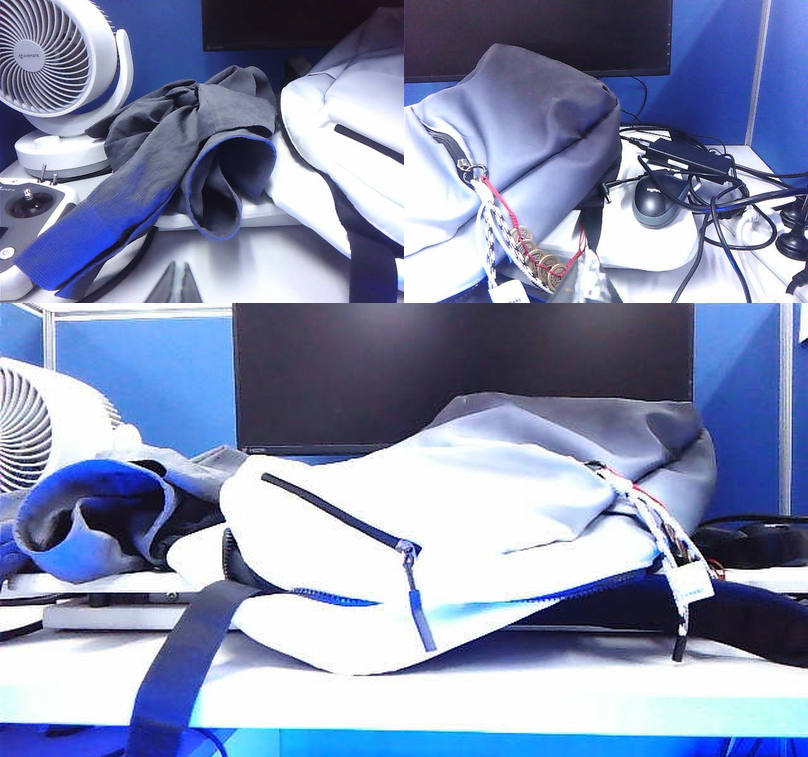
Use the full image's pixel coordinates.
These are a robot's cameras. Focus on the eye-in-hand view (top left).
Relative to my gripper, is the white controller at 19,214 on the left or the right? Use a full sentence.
From the hand's current position, the white controller at 19,214 is to the left.

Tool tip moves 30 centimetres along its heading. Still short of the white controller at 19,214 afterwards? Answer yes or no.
No.

